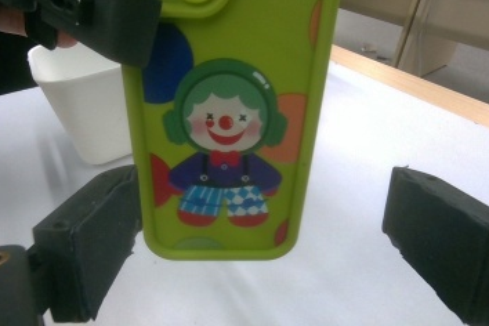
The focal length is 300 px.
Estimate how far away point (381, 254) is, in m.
0.215
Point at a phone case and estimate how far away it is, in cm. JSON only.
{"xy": [223, 96], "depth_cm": 10.9}
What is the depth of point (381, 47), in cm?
216.5
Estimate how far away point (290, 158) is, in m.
0.120
